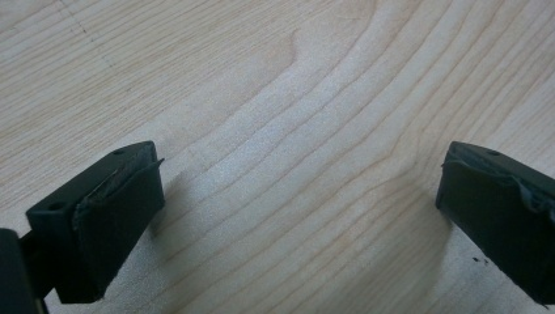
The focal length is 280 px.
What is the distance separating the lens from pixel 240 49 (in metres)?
0.122

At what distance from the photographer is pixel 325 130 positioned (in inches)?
4.25

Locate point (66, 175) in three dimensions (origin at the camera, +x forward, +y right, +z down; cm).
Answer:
(10.0, -7.5, 0.7)

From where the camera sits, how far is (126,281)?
88 mm

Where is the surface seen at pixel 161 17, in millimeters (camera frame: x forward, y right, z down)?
(128, -52, -63)

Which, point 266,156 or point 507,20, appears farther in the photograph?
point 507,20

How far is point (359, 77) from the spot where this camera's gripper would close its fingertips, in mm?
46

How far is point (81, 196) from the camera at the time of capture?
0.188 feet

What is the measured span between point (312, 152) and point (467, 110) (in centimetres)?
6.5

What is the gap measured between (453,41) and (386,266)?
0.335 ft

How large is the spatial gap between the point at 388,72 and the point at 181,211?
0.098 metres

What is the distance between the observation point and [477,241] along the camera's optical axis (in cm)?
7.3

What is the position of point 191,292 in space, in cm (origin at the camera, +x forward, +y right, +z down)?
(8.8, -2.6, 4.2)

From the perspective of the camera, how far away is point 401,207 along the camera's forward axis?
9.7cm

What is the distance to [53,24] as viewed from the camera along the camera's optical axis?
127 mm

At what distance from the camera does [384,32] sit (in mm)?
126

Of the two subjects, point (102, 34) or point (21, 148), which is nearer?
point (21, 148)

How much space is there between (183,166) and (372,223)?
0.069 meters

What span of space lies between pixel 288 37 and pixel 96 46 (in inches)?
3.30

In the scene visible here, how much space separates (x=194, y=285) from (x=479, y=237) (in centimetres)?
8.2

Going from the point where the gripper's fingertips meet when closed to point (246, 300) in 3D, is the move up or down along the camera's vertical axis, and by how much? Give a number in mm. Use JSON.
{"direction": "down", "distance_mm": 38}

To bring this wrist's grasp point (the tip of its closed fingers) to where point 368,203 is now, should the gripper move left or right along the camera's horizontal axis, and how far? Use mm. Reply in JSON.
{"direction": "right", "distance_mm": 21}

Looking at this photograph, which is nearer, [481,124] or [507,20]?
[481,124]

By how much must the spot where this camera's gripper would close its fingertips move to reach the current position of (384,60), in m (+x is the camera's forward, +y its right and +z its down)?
(0.008, 0.035, -0.047)

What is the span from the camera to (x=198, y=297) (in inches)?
3.42
